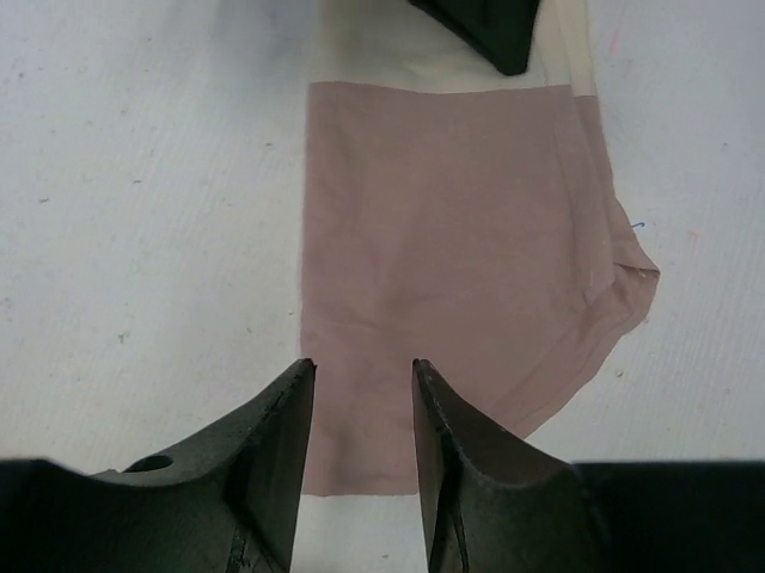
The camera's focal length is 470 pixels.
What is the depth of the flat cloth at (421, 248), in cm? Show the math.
True size ≈ 18.1 cm
Edges: (303, 248), (641, 248)
Size in the image = 641 − 303 = 338 px
Distance = focal length × true size ÷ size in the image = 470 × 18.1 ÷ 338 = 25.2 cm
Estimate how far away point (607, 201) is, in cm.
24.8
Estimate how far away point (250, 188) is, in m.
0.253
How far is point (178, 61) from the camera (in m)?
0.257
